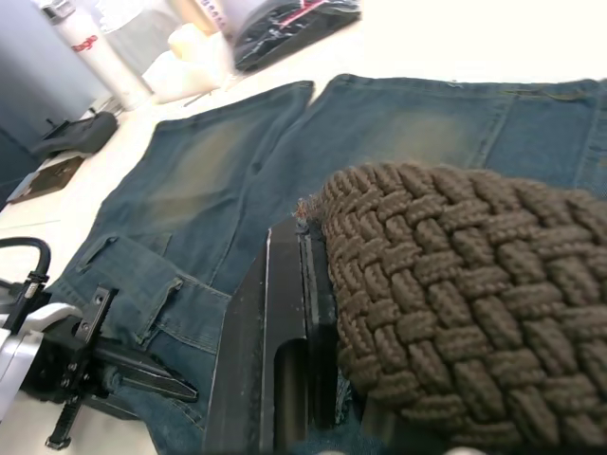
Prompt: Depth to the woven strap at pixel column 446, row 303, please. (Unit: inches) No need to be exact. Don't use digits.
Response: two inches

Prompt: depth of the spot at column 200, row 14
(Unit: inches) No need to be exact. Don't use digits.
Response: twenty-five inches

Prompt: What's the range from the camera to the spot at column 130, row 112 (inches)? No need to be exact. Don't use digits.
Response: thirty-one inches

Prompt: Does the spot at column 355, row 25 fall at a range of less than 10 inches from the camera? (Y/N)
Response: N

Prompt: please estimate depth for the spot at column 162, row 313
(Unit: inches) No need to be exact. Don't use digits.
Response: twelve inches

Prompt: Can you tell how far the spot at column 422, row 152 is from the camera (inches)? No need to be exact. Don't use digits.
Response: twelve inches

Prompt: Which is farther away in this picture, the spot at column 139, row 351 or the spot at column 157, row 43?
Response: the spot at column 157, row 43

